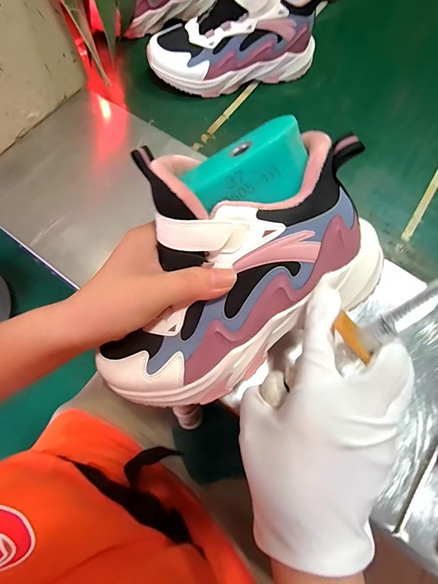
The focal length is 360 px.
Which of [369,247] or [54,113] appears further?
[54,113]

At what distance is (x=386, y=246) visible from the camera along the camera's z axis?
0.458 m

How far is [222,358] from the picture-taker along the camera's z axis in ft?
0.902

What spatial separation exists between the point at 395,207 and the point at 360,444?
1.204ft

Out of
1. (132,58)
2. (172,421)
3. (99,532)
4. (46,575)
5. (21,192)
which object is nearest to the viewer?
(46,575)

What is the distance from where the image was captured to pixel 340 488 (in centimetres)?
21.2

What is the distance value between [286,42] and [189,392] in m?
0.508

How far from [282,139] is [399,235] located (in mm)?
314

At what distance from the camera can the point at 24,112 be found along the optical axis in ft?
1.529

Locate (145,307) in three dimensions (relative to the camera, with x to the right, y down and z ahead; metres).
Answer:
(-0.052, 0.010, 0.250)

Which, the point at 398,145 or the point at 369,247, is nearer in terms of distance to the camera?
the point at 369,247

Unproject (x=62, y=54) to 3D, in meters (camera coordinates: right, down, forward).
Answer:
(-0.207, -0.316, 0.453)

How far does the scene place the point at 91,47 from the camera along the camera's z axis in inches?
18.14

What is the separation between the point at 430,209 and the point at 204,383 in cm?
39.8

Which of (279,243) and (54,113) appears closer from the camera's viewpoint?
(279,243)

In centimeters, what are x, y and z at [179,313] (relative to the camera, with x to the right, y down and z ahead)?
(-3.0, 1.5, 27.2)

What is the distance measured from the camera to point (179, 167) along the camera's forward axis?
9.47 inches

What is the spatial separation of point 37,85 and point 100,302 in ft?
1.246

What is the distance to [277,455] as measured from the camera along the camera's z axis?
22.8 cm

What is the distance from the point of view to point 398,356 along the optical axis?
0.222m

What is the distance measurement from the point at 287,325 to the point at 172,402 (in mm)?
111

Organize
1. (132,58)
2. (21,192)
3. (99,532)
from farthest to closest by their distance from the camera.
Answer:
(132,58), (21,192), (99,532)

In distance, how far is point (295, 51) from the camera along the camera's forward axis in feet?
1.694
